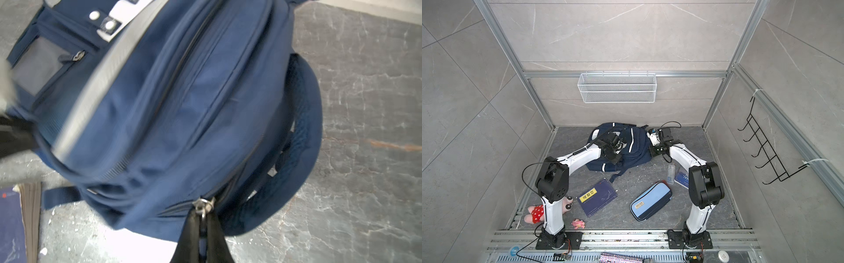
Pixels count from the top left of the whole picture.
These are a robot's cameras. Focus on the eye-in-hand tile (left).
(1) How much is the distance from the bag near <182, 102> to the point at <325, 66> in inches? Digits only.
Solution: 8.9
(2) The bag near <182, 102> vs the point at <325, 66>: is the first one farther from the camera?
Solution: No
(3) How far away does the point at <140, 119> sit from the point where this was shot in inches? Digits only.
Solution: 3.5
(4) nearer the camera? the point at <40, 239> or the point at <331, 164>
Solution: point at <331, 164>
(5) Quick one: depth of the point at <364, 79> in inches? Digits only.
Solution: 7.7
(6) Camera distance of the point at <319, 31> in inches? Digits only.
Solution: 8.6
